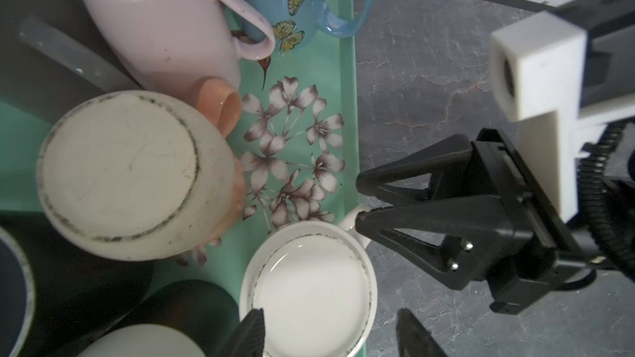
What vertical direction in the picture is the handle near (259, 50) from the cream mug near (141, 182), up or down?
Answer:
up
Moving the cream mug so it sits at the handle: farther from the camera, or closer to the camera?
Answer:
farther
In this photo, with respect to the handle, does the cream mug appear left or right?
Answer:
left
